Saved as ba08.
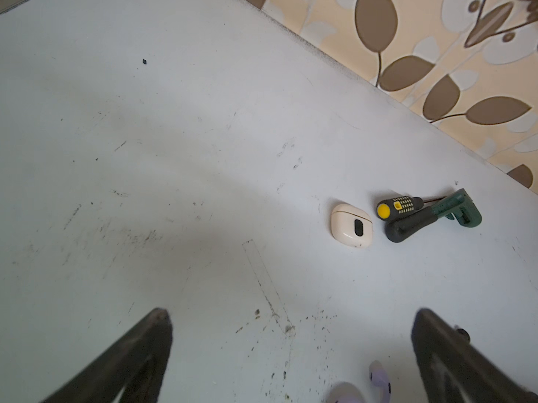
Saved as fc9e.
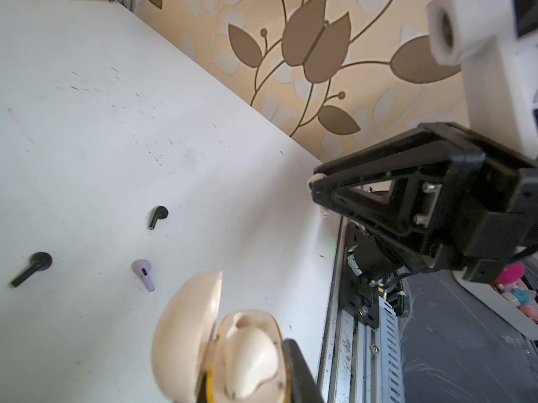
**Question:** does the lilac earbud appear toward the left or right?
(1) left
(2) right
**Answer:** 1

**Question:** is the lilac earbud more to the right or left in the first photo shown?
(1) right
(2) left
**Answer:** 1

